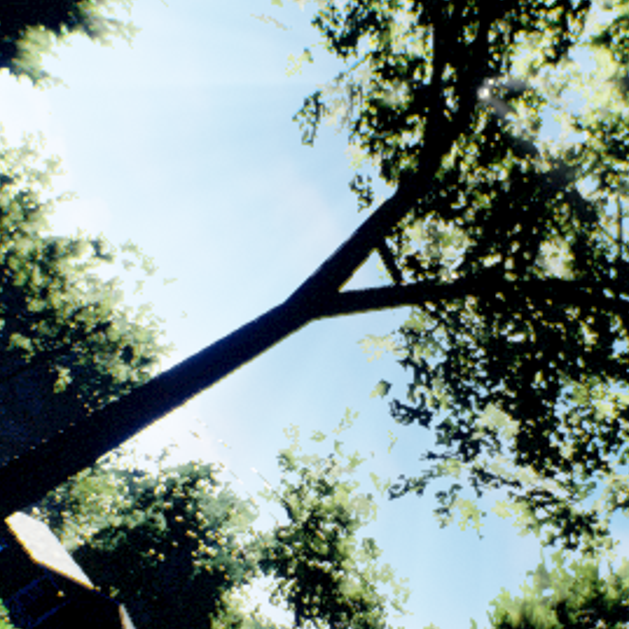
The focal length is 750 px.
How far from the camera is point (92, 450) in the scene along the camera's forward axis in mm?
9369

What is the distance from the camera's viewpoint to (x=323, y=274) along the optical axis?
38.8 feet

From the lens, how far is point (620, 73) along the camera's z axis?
14.5 metres

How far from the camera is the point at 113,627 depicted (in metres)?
44.8

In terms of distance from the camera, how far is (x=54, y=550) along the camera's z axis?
189ft

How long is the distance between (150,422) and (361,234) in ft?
16.0

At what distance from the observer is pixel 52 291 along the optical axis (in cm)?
6166

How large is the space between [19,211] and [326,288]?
49346 millimetres

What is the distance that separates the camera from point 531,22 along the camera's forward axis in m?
14.2

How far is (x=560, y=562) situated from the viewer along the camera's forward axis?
16990 mm

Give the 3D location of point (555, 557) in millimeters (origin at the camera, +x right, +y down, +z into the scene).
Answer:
(5840, 5881, 16834)

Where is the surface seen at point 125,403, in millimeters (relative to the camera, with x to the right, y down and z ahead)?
(-2358, 1210, 9706)

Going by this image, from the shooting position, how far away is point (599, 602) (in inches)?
770

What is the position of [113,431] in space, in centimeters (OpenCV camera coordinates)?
(-247, 154, 950)
